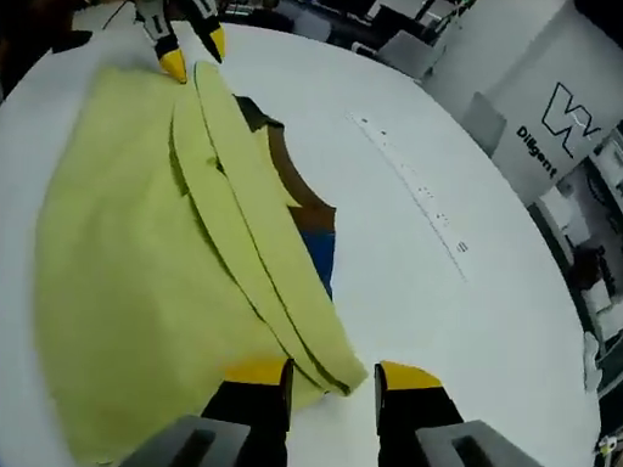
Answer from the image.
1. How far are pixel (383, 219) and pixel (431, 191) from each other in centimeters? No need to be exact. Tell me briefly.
13 cm or so.
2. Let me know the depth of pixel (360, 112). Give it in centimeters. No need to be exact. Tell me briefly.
Roughly 37 cm.
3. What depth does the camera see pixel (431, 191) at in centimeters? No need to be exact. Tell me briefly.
Around 32 cm.
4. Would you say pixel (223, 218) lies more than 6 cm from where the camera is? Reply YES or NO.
YES
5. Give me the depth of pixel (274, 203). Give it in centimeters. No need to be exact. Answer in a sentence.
Its depth is about 18 cm.
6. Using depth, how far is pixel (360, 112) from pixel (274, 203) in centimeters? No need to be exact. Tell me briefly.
Approximately 28 cm.
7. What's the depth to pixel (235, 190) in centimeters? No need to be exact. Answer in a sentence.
Its depth is about 17 cm.
